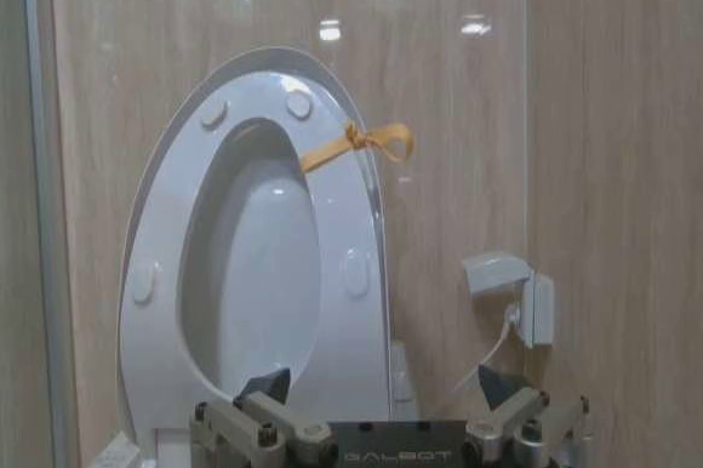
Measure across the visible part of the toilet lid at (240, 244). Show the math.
Real size ≈ 37.4 cm
Endpoints: (125, 251), (382, 237)
Size in the image = √((382 - 125)² + (251 - 237)²) = 257 px
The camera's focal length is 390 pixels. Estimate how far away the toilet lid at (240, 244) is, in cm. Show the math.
Depth = focal length · real size / size in the image = 390 · 37.4 / 257 = 56.8 cm
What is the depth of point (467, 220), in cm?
85.8
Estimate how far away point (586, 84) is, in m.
0.567
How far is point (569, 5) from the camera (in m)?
0.621
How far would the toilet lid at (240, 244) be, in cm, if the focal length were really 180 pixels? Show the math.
Depth = focal length · real size / size in the image = 180 · 37.4 / 257 = 26.2 cm
